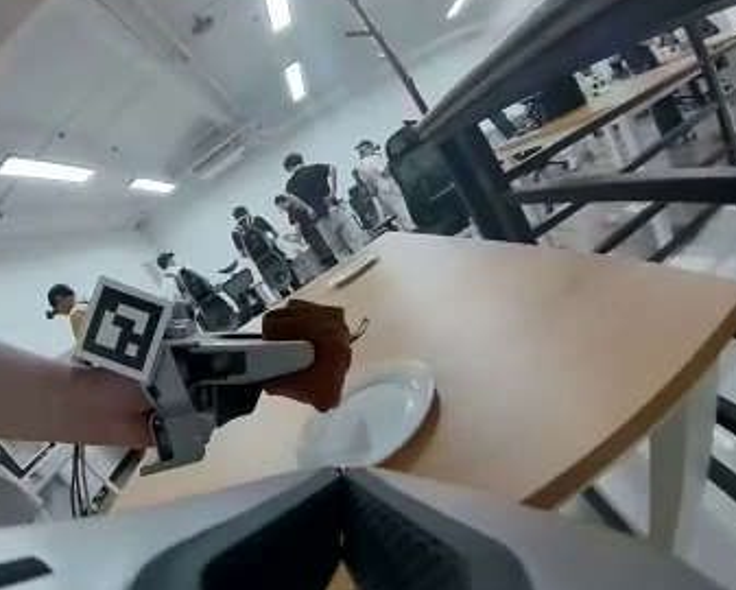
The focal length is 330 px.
[INFO] camera depth of point (210, 217): 455.3 cm
[INFO] camera depth of the plate at pixel (372, 416): 29.1 cm
[INFO] camera depth of point (494, 431): 21.1 cm
[INFO] camera depth of the cloth at pixel (330, 372): 27.6 cm
